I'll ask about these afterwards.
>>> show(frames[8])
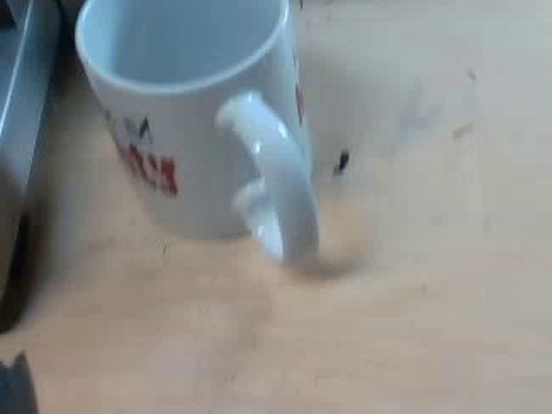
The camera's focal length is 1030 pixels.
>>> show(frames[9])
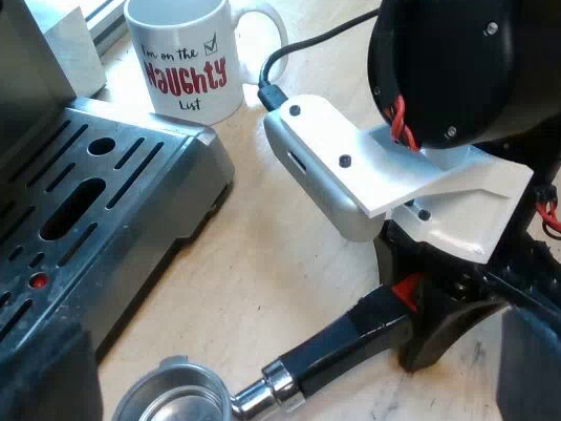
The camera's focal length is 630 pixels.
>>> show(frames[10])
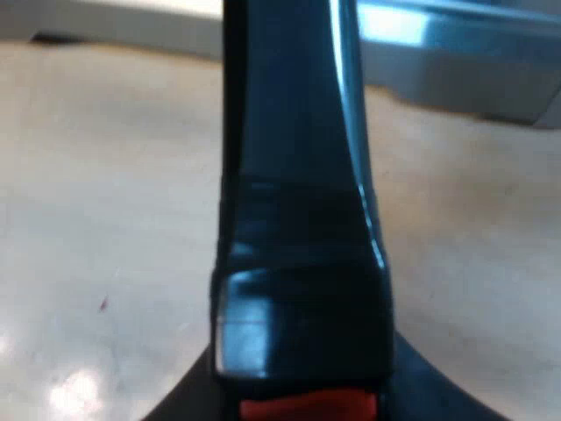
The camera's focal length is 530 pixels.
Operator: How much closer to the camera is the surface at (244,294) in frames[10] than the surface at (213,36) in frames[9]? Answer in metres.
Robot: 0.416 m
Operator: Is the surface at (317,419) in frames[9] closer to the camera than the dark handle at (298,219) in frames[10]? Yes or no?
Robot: no
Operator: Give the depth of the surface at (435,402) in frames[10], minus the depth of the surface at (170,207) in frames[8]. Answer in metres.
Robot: -0.349 m
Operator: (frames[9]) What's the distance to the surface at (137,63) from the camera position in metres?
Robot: 0.617 m
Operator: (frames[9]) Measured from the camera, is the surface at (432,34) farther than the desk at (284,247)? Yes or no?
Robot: no
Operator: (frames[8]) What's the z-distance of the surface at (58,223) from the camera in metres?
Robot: 0.455 m
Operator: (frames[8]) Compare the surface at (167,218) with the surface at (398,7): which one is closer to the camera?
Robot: the surface at (167,218)
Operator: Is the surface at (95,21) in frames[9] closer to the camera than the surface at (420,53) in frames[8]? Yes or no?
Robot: no
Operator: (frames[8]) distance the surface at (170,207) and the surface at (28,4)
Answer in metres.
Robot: 0.125 m
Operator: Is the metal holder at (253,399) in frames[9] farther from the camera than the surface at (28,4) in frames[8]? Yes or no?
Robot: no
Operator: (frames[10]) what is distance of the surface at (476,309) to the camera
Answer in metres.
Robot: 0.236 m
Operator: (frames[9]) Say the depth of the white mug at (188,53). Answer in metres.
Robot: 0.488 m
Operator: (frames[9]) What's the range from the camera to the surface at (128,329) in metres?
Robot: 0.402 m
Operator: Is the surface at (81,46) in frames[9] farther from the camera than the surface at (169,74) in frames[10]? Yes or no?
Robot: yes
